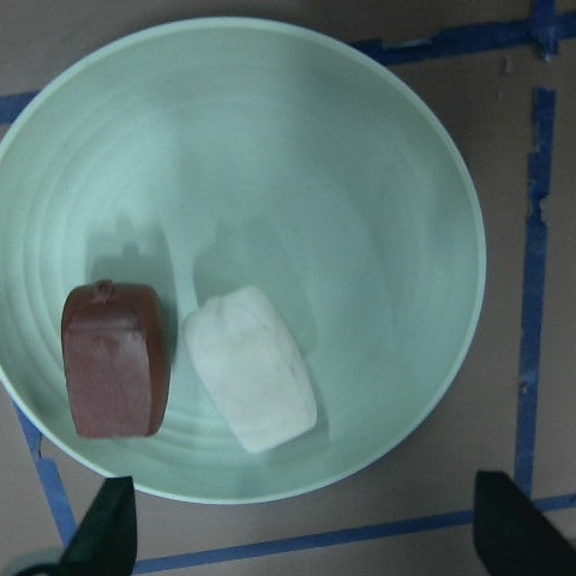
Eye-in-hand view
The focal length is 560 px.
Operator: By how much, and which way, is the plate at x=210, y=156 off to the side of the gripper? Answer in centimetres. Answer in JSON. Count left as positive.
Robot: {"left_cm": 3.1}
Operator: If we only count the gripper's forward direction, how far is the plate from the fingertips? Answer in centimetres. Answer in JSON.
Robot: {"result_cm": 6.9}
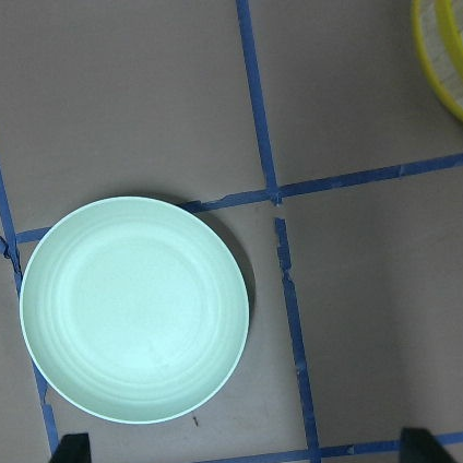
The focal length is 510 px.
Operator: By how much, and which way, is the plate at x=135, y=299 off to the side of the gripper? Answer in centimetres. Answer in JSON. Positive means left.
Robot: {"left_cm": 7.5}
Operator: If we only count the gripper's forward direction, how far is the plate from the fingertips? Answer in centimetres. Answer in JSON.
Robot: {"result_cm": 29.6}
